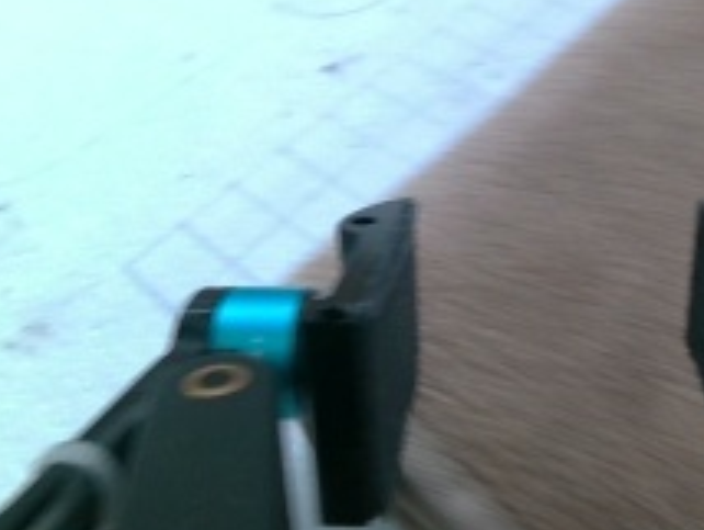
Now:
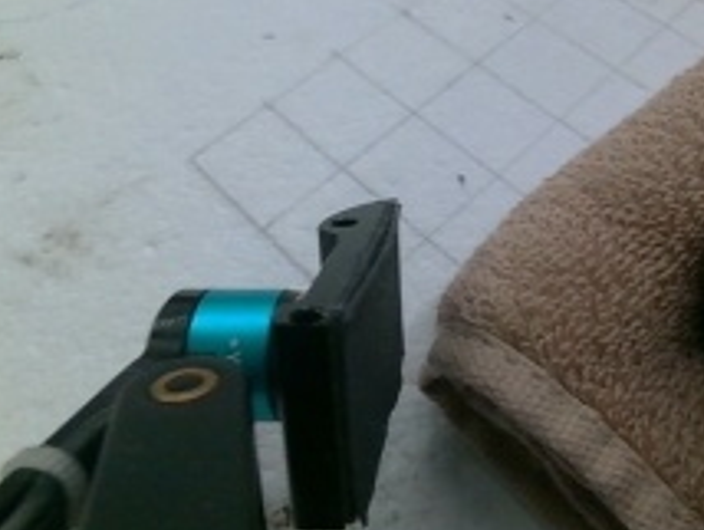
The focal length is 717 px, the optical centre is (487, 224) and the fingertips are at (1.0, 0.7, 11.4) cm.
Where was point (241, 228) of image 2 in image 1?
[160, 311]
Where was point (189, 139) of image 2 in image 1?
[125, 254]
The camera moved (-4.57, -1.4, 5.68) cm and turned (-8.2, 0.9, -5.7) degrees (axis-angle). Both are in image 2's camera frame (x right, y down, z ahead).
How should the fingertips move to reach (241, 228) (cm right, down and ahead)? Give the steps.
Same point in image 1: (160, 311)
Lens distortion: small
Corrected for the turn = (160, 311) rotated by (8.2, -0.9, 5.7) degrees = (146, 175)
Parallax in x = 146 − 241 = -95 px
Pixels from centre = 146 − 487 = -341 px
Depth = (focal length × move right − pixels from centre × move ahead) ÷ parallax = (717 × (-4.57) − (-341) × 5.68) ÷ (-95) = (-3276.69 − (-1936.88)) ÷ (-95) = -1339.81 ÷ (-95) = 14.1 cm
Right of the camera = (x − centre x) × depth ÷ focal length = (241 − 487) × 14.1 ÷ 717 = -4.8 cm
Down from the camera = (y − centre y) × depth ÷ focal length = (228 − 224) × 14.1 ÷ 717 = 0.1 cm
From the fingertips = (right, down, depth) − fingertips = (-4.8, 0.1, 14.1) − (1.0, 0.7, 11.4) = (-5.8, -0.6, 2.7) cm
Between the fingers? no
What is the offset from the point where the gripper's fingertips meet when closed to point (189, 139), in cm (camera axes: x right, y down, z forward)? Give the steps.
Same point in image 1: (125, 254)
Lens distortion: small
Corrected for the turn = (125, 254) rotated by (8.2, -0.9, 5.7) degrees = (112, 114)
Parallax in x = 112 − 189 = -77 px
Pixels from centre = 112 − 487 = -375 px
Depth = (focal length × move right − pixels from centre × move ahead) ÷ parallax = (717 × (-4.57) − (-375) × 5.68) ÷ (-77) = (-3276.69 − (-2130)) ÷ (-77) = -1146.69 ÷ (-77) = 14.9 cm
Right of the camera = (x − centre x) × depth ÷ focal length = (189 − 487) × 14.9 ÷ 717 = -6.2 cm
Down from the camera = (y − centre y) × depth ÷ focal length = (139 − 224) × 14.9 ÷ 717 = -1.8 cm
From the fingertips = (right, down, depth) − fingertips = (-6.2, -1.8, 14.9) − (1.0, 0.7, 11.4) = (-7.2, -2.5, 3.5) cm
Between the fingers? no
